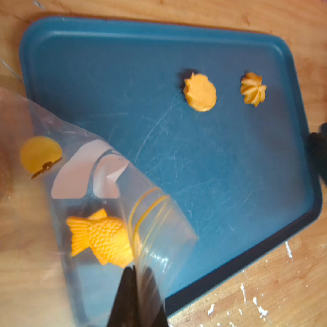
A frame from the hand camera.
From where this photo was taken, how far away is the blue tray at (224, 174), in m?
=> 0.25 meters
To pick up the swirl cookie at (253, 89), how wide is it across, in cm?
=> 3 centimeters
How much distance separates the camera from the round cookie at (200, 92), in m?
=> 0.23 meters
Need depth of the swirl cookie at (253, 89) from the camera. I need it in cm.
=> 27 centimeters
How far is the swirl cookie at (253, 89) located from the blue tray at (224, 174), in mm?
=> 116 millimeters
